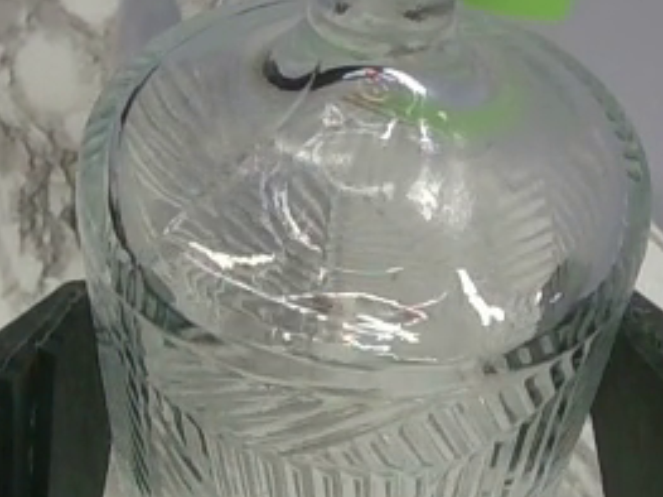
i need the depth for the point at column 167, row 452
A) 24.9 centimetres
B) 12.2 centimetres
B) 12.2 centimetres
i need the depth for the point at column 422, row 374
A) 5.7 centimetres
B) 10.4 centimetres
B) 10.4 centimetres
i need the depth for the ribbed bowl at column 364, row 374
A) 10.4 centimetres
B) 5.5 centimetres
A) 10.4 centimetres
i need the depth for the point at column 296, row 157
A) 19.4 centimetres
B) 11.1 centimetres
B) 11.1 centimetres
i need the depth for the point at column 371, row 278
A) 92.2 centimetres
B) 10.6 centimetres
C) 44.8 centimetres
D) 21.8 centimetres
B) 10.6 centimetres
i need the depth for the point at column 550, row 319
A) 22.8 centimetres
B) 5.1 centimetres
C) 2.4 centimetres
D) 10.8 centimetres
D) 10.8 centimetres
